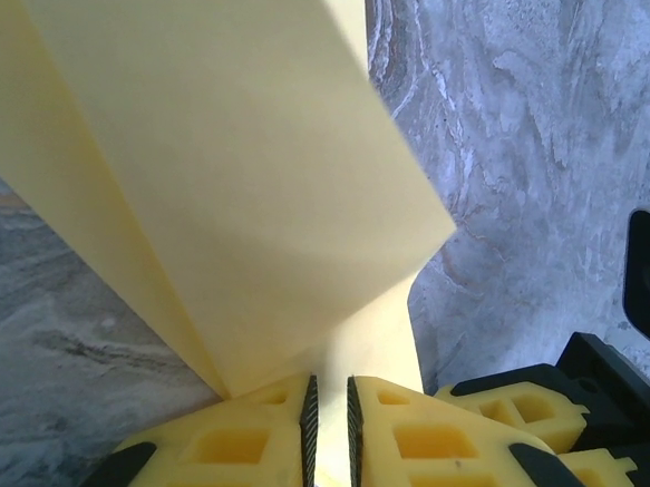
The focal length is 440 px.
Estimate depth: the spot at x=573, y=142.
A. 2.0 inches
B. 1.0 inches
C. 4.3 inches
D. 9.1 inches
D
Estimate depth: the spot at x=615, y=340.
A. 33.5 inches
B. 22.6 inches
B
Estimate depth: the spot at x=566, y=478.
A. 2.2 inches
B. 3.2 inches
A
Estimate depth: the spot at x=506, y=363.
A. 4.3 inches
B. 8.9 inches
B
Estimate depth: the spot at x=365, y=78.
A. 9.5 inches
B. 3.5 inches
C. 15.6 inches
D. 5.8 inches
B
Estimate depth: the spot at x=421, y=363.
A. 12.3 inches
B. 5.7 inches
B
